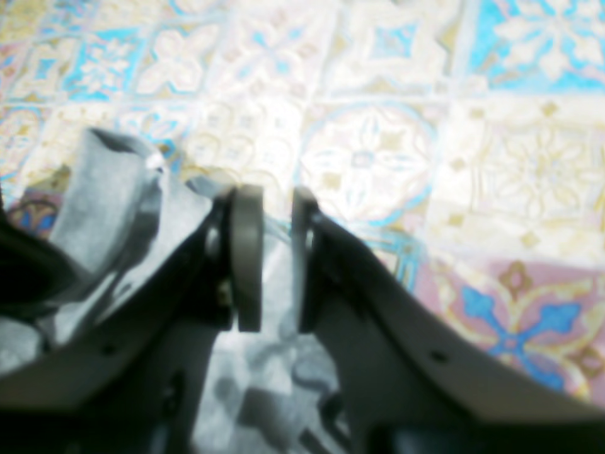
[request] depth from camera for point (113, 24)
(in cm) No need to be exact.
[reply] about 32 centimeters
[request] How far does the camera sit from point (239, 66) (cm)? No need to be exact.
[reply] about 26 centimeters
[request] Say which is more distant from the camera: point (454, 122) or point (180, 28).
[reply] point (180, 28)
